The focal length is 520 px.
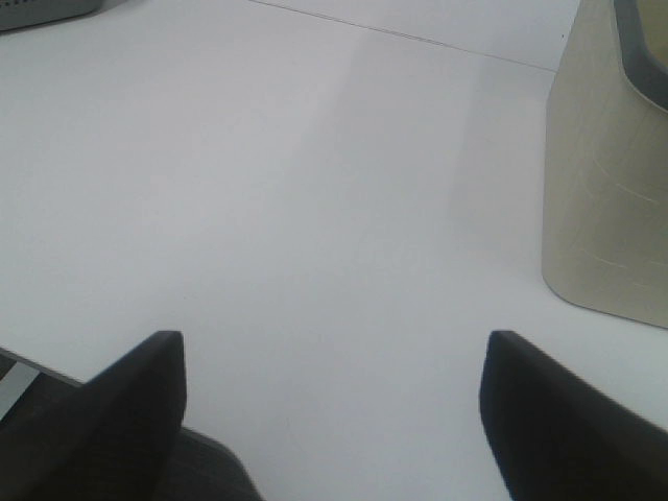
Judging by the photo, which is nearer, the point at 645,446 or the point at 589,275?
the point at 645,446

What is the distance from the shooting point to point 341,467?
342mm

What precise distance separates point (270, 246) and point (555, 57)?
18.54 inches

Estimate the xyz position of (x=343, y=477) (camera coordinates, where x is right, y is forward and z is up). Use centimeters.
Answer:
(0.6, 33.8, -15.7)

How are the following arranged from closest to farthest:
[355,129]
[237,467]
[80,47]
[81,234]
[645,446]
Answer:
[645,446], [237,467], [81,234], [355,129], [80,47]

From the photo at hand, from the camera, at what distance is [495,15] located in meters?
0.741

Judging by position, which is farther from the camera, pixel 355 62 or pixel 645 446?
pixel 355 62

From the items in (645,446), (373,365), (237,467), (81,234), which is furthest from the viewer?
(81,234)

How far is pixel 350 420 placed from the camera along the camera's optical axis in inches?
14.23

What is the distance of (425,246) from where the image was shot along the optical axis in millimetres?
464

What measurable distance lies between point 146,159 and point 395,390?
1.068 ft

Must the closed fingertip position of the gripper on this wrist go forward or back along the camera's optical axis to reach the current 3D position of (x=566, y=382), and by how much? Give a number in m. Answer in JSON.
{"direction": "back", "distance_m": 0.027}

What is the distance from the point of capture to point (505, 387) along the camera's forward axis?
4.22 inches

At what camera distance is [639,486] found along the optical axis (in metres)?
0.065

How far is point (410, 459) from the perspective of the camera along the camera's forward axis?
347mm

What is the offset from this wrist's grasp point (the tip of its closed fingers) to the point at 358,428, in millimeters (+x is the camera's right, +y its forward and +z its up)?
(16, 238, -103)

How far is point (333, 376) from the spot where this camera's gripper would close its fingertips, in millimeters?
271

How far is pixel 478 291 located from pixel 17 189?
0.422 metres

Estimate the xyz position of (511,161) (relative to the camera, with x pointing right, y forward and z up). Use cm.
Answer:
(18.5, 54.5, 7.4)

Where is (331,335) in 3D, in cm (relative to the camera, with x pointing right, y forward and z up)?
(-0.2, 40.2, -7.9)

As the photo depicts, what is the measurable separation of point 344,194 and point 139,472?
41.6 cm

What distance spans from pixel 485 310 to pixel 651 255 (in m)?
0.123

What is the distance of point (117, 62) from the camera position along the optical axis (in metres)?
0.619

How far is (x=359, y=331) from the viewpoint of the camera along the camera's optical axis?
406 mm

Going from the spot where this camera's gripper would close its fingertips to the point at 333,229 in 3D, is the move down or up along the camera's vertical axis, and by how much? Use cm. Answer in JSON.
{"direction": "up", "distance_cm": 3.4}

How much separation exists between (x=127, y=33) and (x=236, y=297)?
0.423 metres

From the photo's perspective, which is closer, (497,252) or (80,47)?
(497,252)
